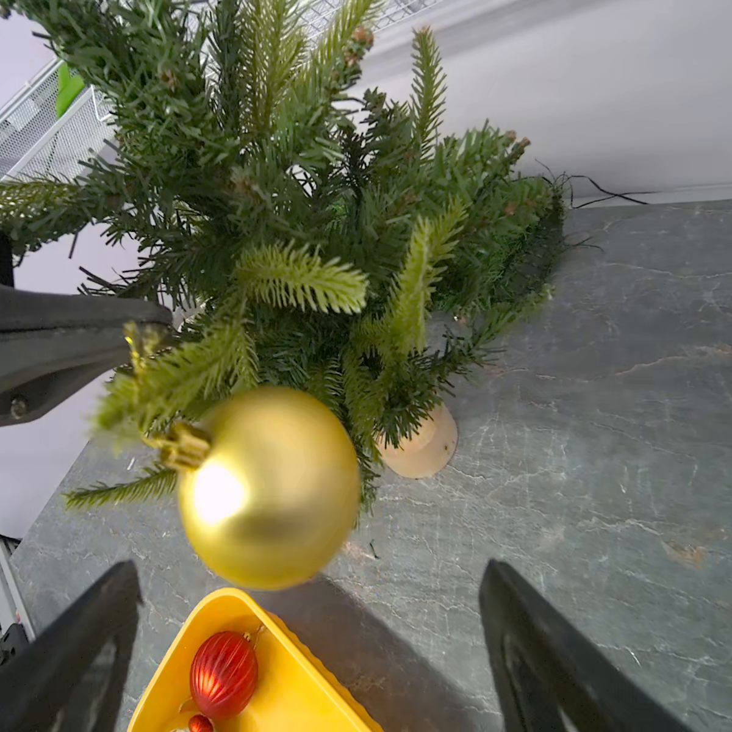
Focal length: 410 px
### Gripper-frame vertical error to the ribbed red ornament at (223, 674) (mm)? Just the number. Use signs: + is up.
-279

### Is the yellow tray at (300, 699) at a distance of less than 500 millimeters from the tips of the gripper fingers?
Yep.

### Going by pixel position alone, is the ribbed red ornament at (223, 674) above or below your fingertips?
Below.

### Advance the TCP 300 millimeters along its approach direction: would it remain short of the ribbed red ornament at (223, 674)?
Nope.

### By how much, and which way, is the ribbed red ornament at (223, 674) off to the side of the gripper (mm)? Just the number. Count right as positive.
-69

